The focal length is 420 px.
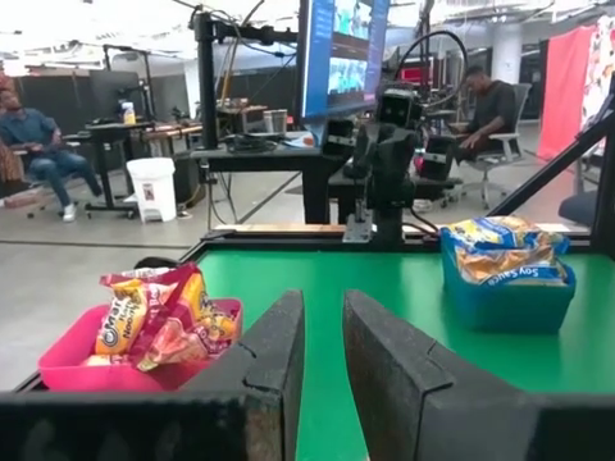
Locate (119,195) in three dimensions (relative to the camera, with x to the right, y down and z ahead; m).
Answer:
(-2.174, -0.407, 4.679)

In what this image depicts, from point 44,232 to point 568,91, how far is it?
19.889ft

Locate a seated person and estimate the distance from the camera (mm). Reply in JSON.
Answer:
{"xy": [32, 135], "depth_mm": 4299}

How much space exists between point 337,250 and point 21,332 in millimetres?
2240

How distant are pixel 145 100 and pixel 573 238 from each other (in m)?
4.399

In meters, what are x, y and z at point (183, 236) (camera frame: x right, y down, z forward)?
(-1.115, 0.053, 3.676)

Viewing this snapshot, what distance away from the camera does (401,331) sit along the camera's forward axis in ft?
0.263

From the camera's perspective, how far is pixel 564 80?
198.57 inches

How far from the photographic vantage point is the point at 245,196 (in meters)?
4.540

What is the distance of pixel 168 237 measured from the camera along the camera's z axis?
3.653 meters

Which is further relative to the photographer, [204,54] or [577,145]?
[204,54]

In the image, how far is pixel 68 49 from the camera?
16.040ft

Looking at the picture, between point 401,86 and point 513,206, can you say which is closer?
point 401,86

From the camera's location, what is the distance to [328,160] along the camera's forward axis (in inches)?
45.90

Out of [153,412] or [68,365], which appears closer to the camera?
[153,412]

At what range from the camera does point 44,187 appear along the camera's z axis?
212.44 inches

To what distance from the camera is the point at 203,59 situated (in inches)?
48.53

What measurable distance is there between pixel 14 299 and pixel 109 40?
3613 mm
